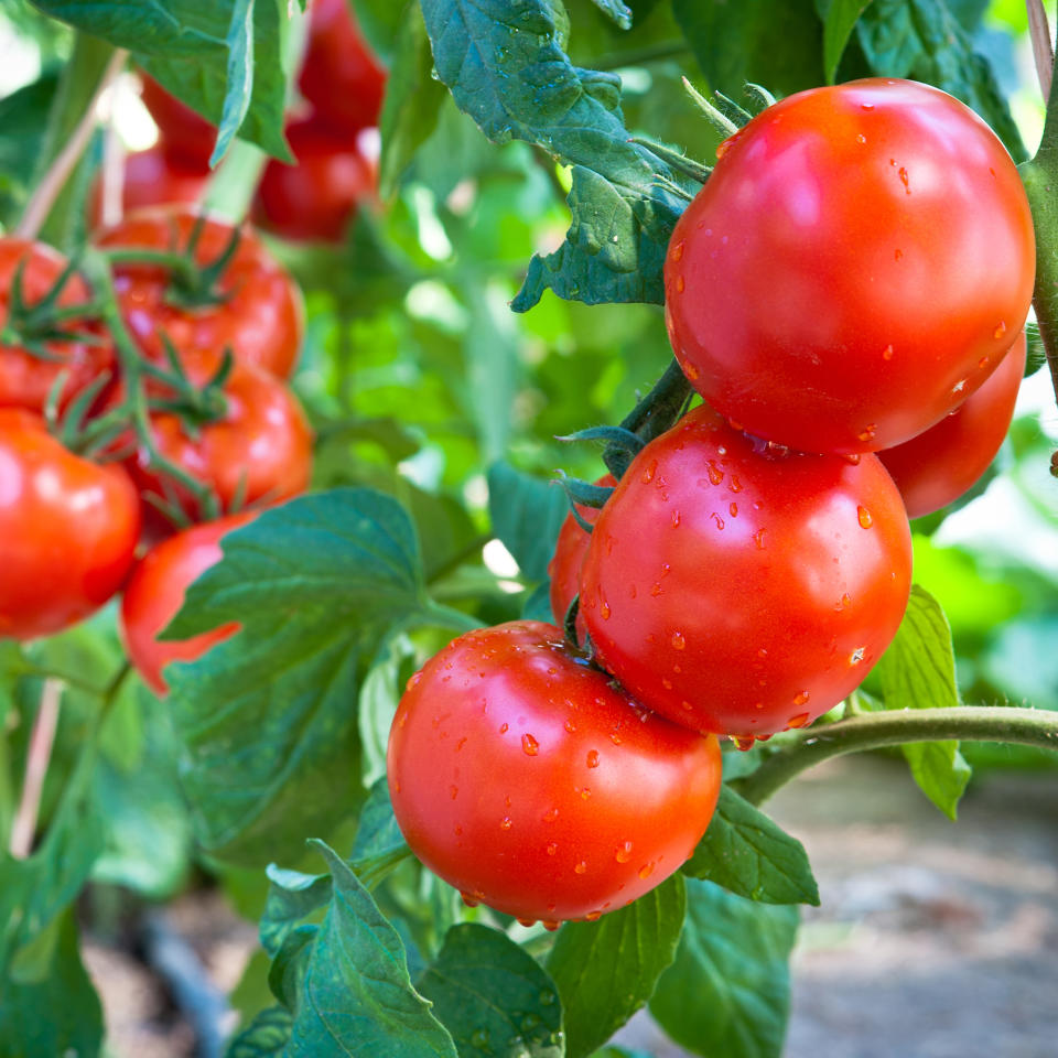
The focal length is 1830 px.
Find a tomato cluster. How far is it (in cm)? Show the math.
Position in the image: (740, 503)
Edges: (495, 906), (978, 119)
Apparent size = √((978 - 495)² + (906 - 119)²) = 923 px
Physical size ≈ 17.1 cm
Distance = focal length · physical size / apparent size = 1830 · 17.1 / 923 = 33.9 cm
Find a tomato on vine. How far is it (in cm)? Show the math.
Position in the image: (850, 267)
Edges: (721, 412), (982, 121)
Apparent size = √((982 - 721)² + (412 - 121)²) = 391 px
Physical size ≈ 6.9 cm
Distance = focal length · physical size / apparent size = 1830 · 6.9 / 391 = 32.3 cm
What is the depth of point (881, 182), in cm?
32.0
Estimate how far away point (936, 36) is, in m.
0.480
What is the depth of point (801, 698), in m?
0.347
